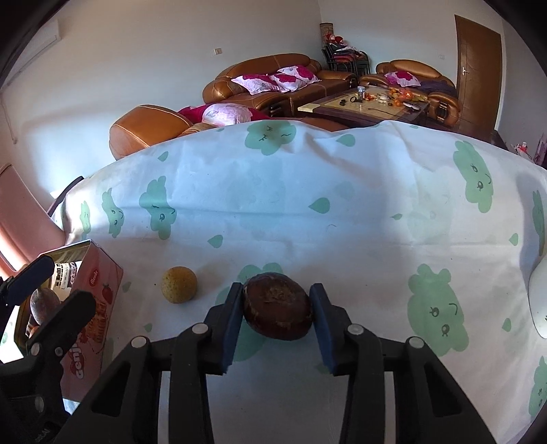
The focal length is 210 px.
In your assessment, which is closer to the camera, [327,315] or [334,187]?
[327,315]

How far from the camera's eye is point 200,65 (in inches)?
68.72

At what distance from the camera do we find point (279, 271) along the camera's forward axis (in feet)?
0.469

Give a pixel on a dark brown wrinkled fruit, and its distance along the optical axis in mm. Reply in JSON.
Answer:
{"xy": [278, 309], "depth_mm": 100}

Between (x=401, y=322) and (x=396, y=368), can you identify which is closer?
(x=396, y=368)

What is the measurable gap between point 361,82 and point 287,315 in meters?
3.433

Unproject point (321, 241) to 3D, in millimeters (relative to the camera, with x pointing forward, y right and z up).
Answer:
(150, 33, -5)

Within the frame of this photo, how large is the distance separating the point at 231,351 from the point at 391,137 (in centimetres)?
17.2

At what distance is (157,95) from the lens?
1630 millimetres

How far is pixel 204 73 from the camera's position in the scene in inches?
72.86

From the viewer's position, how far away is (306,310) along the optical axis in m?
0.101

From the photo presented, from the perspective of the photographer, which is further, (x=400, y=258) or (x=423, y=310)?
(x=400, y=258)

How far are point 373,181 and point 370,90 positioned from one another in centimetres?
207.9

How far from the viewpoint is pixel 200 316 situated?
131 millimetres

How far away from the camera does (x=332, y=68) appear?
274.3cm

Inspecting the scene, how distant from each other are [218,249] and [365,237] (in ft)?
0.375

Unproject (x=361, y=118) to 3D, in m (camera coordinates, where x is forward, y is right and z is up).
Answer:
(1.080, 0.529, 0.728)

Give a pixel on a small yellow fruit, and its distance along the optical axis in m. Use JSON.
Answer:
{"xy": [178, 284], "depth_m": 0.128}

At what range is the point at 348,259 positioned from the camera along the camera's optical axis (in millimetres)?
139

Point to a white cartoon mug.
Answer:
(540,301)
